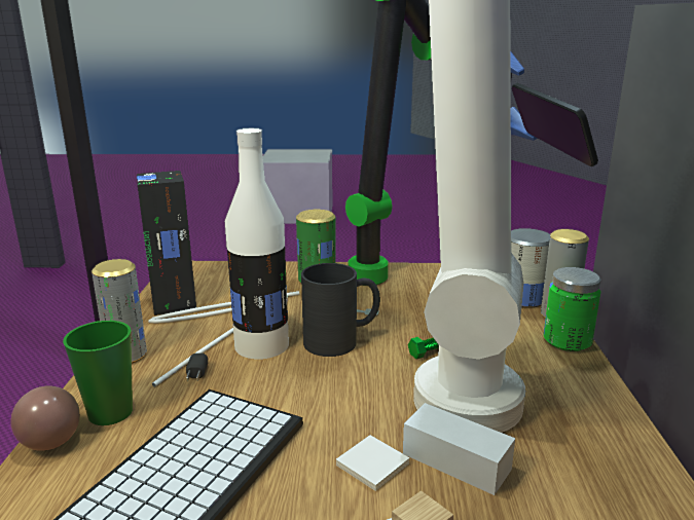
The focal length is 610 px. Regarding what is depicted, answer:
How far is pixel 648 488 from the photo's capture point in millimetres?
600

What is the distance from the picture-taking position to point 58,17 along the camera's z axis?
1649 mm

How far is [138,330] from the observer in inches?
31.61

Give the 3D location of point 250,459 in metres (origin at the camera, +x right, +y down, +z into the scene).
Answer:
(-0.097, 0.201, 0.612)

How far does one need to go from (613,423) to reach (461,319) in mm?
229

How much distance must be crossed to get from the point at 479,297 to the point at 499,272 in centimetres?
3.6

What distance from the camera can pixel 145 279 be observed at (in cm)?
278.7

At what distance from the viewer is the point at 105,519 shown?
542mm

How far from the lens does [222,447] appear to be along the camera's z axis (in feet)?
2.078

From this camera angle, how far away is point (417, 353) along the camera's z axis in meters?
0.813

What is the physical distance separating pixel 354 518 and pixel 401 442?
0.120 m

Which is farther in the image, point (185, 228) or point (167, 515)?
point (185, 228)

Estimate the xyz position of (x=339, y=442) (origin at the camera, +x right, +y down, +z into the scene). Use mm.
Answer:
(-8, 199, 663)

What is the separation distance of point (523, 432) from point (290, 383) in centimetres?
28.4

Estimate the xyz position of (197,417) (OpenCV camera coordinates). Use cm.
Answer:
(-16.7, 17.7, 68.0)

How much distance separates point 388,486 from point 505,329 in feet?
0.641

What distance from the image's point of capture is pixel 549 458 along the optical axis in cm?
64.0

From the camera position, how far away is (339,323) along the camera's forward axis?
81.3cm

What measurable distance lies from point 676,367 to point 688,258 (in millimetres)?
153
